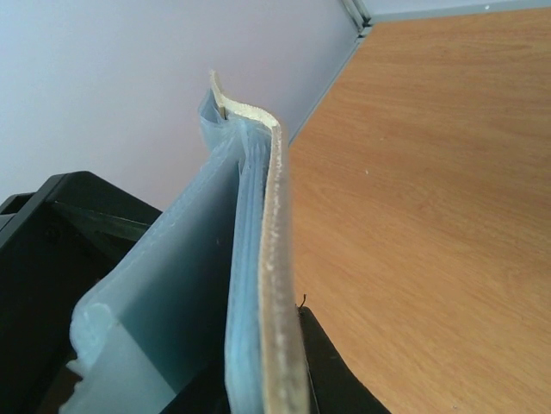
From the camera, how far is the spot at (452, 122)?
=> About 46.5 cm.
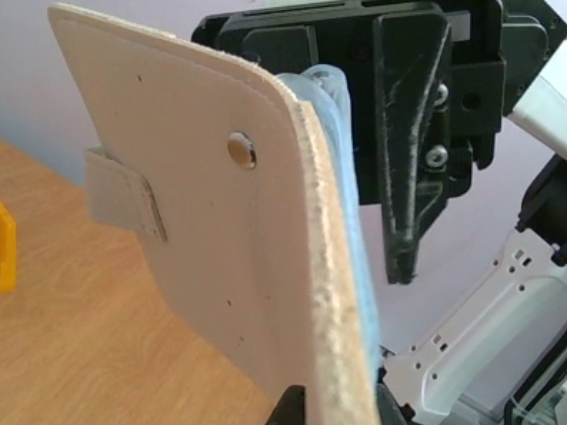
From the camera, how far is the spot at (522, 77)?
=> About 27.2 cm.
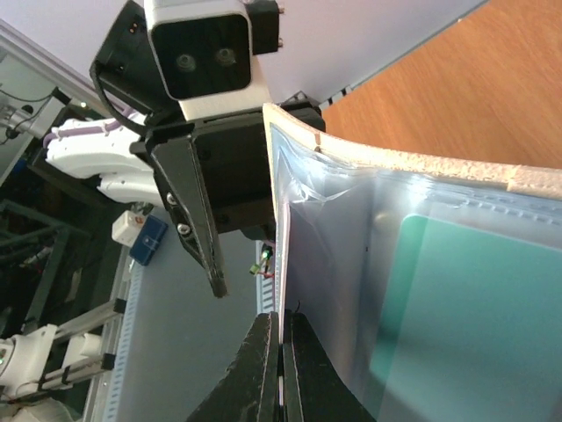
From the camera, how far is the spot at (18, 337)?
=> About 83.0 cm.
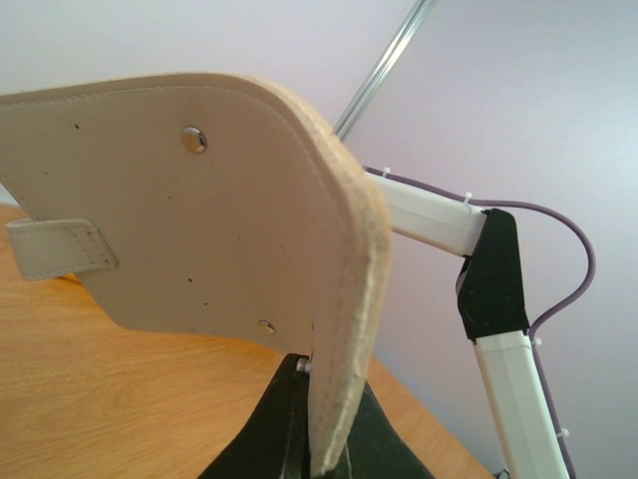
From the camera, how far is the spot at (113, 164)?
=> About 11.9 cm.
